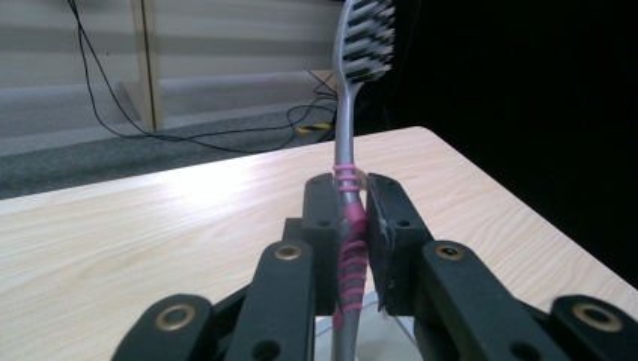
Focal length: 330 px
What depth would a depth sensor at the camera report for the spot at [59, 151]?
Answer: 125.2 cm
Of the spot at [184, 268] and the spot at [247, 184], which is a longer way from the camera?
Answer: the spot at [247, 184]
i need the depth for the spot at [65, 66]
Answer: 111.1 cm
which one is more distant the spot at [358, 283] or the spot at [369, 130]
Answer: the spot at [369, 130]
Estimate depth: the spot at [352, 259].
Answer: 9.9 cm
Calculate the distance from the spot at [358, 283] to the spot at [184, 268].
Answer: 24.6 cm
